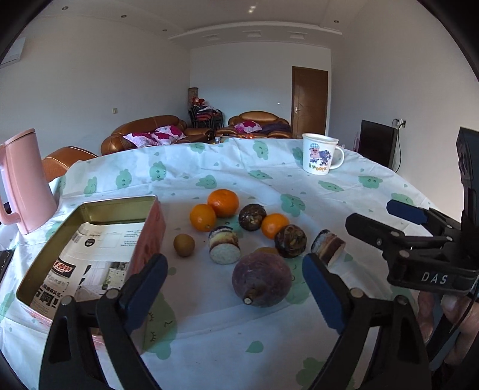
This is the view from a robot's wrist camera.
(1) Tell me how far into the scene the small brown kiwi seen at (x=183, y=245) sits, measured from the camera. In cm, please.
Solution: 19.8
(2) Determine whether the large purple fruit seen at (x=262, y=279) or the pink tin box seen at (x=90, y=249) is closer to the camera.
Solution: large purple fruit
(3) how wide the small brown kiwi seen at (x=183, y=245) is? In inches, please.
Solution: 1.0
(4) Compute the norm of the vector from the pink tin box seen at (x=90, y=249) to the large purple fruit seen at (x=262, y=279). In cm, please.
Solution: 23.6
